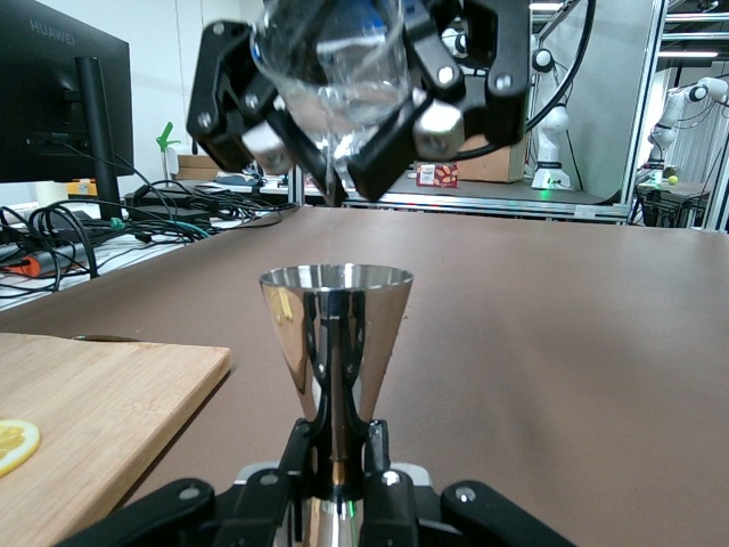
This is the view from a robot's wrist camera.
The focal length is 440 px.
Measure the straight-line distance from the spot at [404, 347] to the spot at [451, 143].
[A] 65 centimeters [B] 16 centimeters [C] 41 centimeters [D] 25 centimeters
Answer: [D] 25 centimeters
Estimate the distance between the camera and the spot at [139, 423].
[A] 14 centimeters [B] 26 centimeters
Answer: [B] 26 centimeters
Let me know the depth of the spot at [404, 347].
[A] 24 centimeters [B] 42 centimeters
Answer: [B] 42 centimeters
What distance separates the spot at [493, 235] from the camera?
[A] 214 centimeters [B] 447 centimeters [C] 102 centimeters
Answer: [C] 102 centimeters
